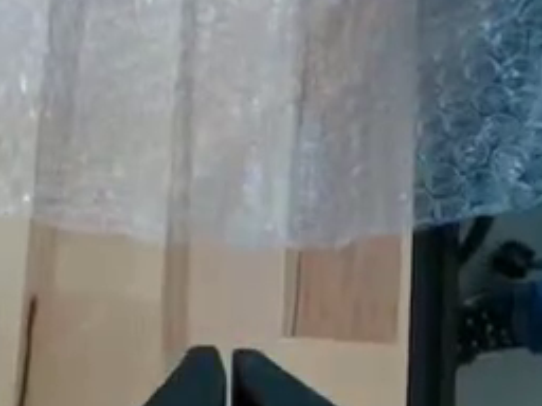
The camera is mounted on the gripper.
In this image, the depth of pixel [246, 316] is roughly 230 mm.
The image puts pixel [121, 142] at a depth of 221 mm.
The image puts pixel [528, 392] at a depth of 1201 mm.
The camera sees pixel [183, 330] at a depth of 220 mm.
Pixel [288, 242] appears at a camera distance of 241 mm.
